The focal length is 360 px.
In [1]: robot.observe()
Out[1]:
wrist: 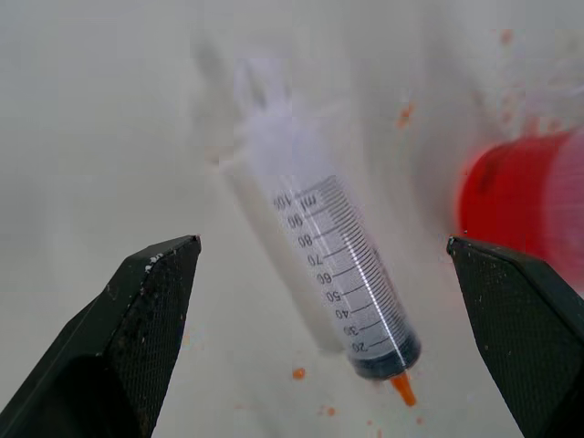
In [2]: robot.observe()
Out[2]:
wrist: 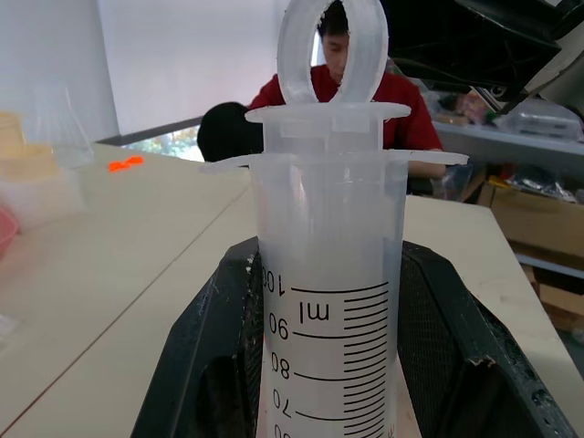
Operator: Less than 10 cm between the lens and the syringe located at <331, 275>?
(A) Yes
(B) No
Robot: (A) Yes
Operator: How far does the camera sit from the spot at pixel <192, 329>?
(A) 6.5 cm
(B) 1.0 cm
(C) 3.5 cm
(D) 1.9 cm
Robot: (A) 6.5 cm
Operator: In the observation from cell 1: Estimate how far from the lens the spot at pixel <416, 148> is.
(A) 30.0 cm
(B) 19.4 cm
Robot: (B) 19.4 cm
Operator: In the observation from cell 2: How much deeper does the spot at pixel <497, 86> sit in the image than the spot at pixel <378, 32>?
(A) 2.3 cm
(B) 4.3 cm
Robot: (B) 4.3 cm
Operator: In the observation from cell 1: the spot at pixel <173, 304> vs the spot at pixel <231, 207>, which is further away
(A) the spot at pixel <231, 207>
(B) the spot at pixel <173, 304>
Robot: (A) the spot at pixel <231, 207>
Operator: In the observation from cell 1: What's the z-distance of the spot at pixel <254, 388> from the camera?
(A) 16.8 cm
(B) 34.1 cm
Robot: (A) 16.8 cm
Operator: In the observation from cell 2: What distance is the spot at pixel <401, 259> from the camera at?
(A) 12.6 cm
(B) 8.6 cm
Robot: (B) 8.6 cm
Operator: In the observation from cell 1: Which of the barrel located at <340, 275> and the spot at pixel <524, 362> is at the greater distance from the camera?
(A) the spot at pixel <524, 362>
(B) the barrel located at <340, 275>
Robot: (B) the barrel located at <340, 275>
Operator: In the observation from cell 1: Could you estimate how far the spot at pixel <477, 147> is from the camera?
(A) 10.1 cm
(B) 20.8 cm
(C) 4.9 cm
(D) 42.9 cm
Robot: (B) 20.8 cm
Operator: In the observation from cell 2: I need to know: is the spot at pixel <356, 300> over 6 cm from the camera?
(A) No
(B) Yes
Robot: (B) Yes
